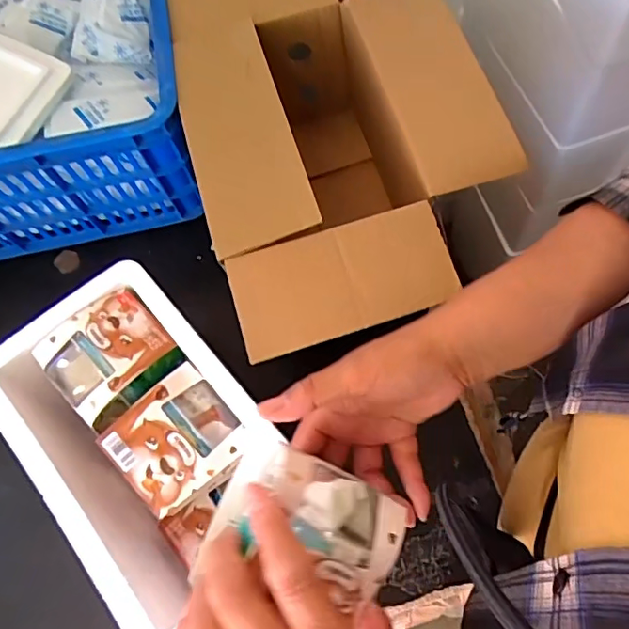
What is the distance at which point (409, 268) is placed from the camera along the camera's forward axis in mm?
474

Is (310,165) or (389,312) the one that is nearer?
(389,312)

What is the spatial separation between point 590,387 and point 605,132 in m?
0.694

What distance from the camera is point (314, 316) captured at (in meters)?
0.473

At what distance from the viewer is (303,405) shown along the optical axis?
0.317 metres

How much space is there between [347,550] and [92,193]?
1.718ft

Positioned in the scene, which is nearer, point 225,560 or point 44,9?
point 225,560

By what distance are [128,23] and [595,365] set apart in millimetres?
698

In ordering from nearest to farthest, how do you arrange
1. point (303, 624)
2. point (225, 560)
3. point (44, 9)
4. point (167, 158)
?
point (303, 624) < point (225, 560) < point (167, 158) < point (44, 9)

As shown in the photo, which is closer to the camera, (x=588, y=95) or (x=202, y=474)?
(x=202, y=474)

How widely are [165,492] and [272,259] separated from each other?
20.8 cm

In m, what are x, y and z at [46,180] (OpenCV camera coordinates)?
(-0.293, -0.149, 0.632)

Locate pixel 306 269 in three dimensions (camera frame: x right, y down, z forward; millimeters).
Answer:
(-6, -41, 487)

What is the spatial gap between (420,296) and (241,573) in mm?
265

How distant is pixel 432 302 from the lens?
45.8 cm

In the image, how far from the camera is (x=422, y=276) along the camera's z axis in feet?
1.537

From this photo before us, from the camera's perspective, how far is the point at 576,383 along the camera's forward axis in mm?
294

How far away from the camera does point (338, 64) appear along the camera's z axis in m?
0.666

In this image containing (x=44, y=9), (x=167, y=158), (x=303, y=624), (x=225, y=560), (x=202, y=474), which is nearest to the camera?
(x=303, y=624)

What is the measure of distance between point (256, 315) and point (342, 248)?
9.7 centimetres

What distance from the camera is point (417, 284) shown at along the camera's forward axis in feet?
1.530

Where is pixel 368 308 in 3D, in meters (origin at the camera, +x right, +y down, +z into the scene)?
(0.048, -0.005, 0.469)

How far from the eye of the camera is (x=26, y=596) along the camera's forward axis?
58.8 centimetres
